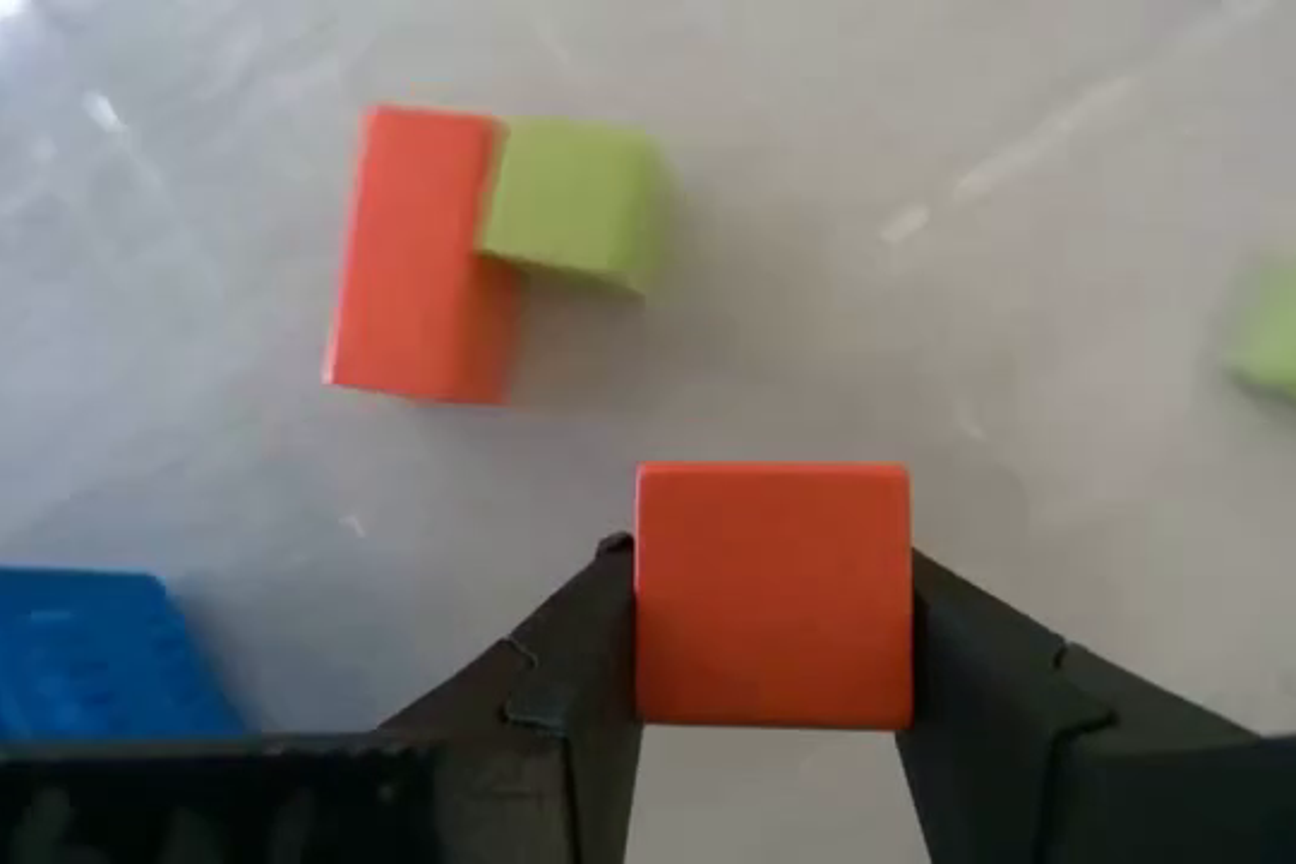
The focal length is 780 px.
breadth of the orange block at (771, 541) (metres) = 0.030
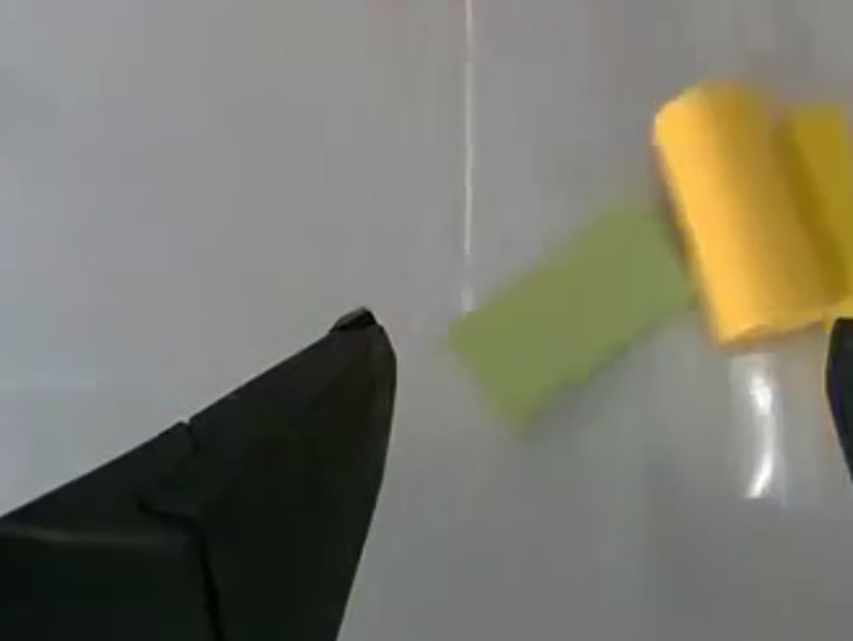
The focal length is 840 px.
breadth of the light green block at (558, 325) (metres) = 0.030
